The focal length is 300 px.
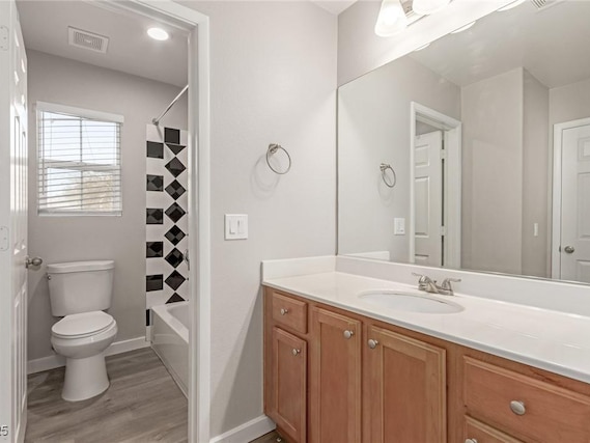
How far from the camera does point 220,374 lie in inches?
60.1

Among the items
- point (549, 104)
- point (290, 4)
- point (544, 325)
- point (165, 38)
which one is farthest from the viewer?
point (165, 38)

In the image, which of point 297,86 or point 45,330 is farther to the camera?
point 45,330

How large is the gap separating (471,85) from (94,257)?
2905 millimetres

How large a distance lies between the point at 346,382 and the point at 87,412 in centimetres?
167

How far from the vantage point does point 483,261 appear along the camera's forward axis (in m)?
1.39

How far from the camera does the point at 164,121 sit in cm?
292

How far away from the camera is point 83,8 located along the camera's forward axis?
5.98ft

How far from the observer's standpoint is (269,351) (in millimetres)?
1643

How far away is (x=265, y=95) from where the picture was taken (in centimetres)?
169

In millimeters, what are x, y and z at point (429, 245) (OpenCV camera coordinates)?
(700, 124, 1609)

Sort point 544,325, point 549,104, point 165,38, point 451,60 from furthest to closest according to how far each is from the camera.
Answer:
point 165,38
point 451,60
point 549,104
point 544,325

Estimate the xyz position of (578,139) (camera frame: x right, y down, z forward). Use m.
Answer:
(1.02, -0.30, 1.14)

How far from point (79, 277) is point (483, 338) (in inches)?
105

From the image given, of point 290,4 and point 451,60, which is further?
point 290,4

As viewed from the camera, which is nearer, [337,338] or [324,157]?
[337,338]

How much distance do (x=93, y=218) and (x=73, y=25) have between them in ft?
4.68

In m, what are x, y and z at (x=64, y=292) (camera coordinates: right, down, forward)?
(-1.78, 0.54, 2.24)

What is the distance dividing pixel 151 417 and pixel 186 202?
191cm

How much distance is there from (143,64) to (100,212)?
4.36ft

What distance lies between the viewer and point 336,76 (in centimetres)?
205

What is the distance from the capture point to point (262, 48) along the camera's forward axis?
5.49 feet

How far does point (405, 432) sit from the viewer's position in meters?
1.01
